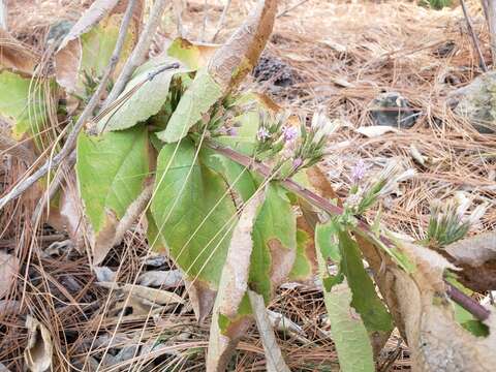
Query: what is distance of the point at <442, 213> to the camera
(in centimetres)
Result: Roughly 57 cm.
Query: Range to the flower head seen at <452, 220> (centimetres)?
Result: It's roughly 56 cm from the lens.
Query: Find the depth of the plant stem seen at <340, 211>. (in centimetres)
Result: Somewhere near 59 cm.
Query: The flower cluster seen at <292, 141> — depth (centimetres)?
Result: I'd say 62 cm.
